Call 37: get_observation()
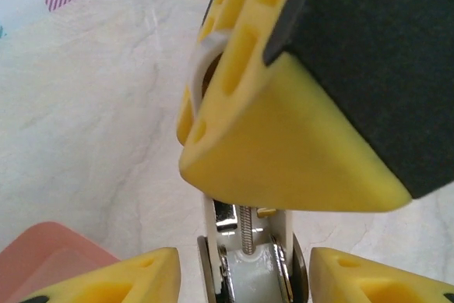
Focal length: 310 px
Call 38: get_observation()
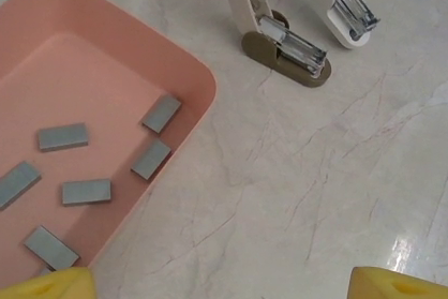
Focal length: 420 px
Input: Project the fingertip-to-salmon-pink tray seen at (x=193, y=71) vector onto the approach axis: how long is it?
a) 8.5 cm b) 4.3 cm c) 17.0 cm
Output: c) 17.0 cm
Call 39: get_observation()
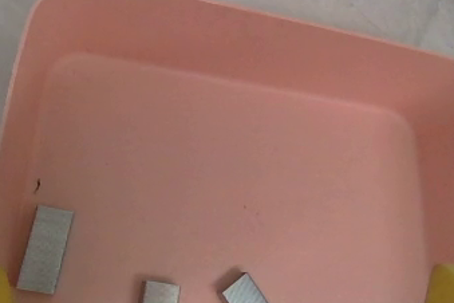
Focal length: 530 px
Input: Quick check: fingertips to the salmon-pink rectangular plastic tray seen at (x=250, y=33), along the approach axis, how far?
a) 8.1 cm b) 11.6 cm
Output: b) 11.6 cm
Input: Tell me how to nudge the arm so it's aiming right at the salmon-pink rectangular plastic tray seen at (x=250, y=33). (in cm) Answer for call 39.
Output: Right by 1.3 cm; up by 0.8 cm
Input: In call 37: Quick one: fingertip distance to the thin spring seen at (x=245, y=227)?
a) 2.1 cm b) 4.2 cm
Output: a) 2.1 cm
